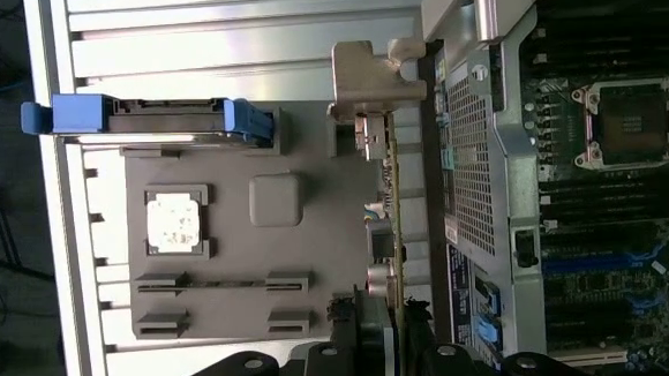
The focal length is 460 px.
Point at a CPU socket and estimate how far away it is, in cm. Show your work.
Location: (633, 115)
Edges: (627, 81), (632, 167)
Apparent size = √((632 − 627)² + (167 − 81)²) = 86 px
True size ≈ 7.4 cm
Distance = focal length × true size / apparent size = 460 × 7.4 / 86 = 39.6 cm
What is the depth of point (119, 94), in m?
0.40
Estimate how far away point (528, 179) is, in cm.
23.6
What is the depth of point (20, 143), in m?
1.22
